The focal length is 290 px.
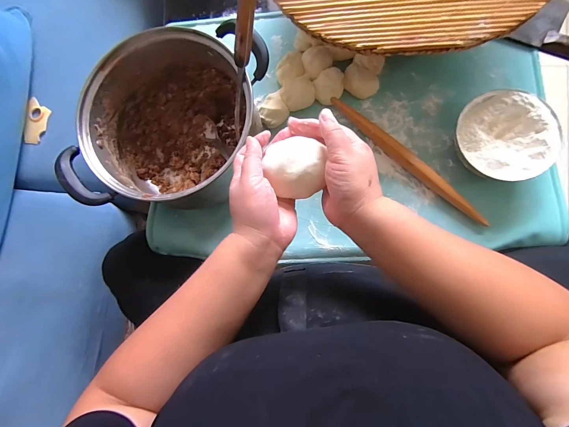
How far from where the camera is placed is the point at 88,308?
0.634 meters

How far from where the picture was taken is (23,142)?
2.123ft

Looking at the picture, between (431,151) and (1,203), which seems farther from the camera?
(1,203)

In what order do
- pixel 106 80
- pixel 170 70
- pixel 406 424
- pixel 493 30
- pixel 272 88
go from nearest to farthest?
1. pixel 406 424
2. pixel 493 30
3. pixel 106 80
4. pixel 170 70
5. pixel 272 88

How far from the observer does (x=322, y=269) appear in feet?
1.320

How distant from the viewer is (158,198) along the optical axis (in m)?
0.396

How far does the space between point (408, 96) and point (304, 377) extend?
50.5cm

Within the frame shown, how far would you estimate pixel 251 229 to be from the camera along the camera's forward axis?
0.890 feet

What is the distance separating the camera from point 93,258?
619 millimetres

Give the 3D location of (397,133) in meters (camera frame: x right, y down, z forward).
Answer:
(0.202, -0.143, 0.520)

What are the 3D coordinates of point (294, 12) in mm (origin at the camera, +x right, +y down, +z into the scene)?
(16, -302, 436)

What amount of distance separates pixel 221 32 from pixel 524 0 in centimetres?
41.7

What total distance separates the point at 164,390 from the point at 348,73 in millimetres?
529

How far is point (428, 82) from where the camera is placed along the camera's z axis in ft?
1.718

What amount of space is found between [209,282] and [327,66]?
0.436 meters

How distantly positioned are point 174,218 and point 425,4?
0.513 metres

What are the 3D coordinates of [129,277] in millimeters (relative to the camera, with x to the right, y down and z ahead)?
(-305, 127, 573)

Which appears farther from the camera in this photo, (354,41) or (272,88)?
(272,88)

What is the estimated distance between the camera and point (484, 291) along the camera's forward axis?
9.83 inches

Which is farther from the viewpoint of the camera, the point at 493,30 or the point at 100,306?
the point at 100,306

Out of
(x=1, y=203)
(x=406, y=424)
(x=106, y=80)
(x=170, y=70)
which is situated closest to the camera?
(x=406, y=424)

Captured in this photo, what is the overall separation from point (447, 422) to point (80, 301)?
0.698m

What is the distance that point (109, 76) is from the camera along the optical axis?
45.0 cm
